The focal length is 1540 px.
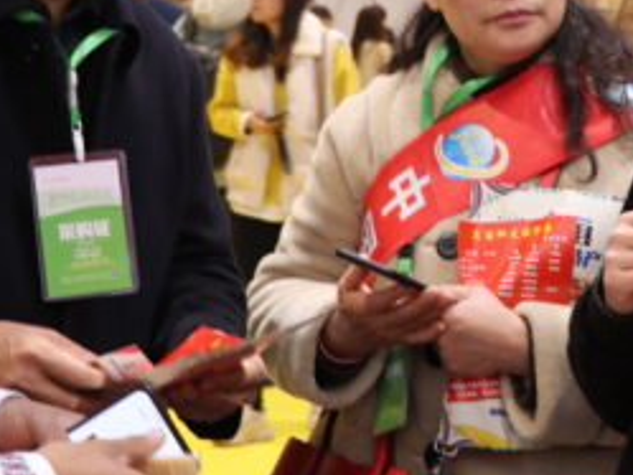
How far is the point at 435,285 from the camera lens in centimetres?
214

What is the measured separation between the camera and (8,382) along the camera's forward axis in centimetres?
174

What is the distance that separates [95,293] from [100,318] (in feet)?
0.19

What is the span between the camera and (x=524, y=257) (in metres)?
2.16

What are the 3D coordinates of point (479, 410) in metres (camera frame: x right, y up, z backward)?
(0.23, -0.24, -2.15)

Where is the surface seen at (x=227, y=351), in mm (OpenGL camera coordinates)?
(-88, -114, -1579)

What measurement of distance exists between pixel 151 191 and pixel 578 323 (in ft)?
1.93

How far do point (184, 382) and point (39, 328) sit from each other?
7.3 inches

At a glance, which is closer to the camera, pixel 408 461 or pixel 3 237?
pixel 3 237

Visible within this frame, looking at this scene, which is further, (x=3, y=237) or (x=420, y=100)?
(x=420, y=100)

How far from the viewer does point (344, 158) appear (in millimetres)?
2371

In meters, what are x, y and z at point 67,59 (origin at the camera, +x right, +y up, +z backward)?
(-0.31, 0.23, -1.98)

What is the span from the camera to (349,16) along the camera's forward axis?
407 inches

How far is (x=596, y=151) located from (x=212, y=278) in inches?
22.8

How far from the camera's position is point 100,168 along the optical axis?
1941mm

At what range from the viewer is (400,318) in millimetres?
2058

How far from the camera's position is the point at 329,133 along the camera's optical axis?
242cm

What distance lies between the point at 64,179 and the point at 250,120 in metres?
4.31

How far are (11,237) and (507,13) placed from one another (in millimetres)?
799

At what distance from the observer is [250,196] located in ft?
20.5
